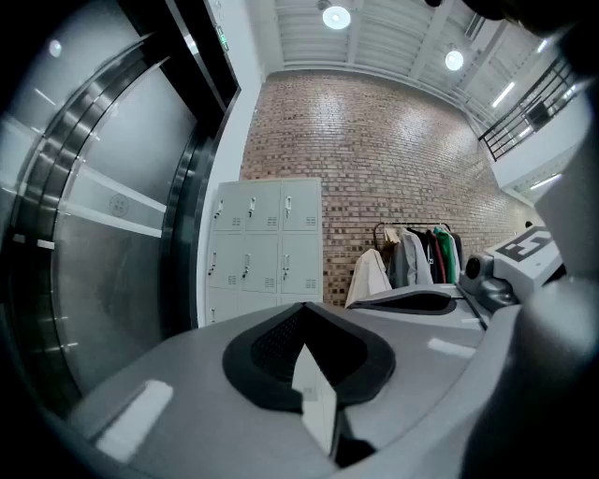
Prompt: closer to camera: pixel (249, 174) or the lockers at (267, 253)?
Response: lockers at (267, 253)

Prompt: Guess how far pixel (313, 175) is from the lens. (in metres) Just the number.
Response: 1.58

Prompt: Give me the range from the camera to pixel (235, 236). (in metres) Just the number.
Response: 1.05

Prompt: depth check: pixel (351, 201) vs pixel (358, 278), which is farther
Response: pixel (351, 201)

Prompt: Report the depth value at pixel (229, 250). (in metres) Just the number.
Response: 1.03

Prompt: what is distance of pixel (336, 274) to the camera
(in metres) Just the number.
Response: 1.39

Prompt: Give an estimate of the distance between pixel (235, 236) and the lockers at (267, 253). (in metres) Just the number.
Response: 0.29

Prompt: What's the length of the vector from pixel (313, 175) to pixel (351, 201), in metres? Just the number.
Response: 0.54

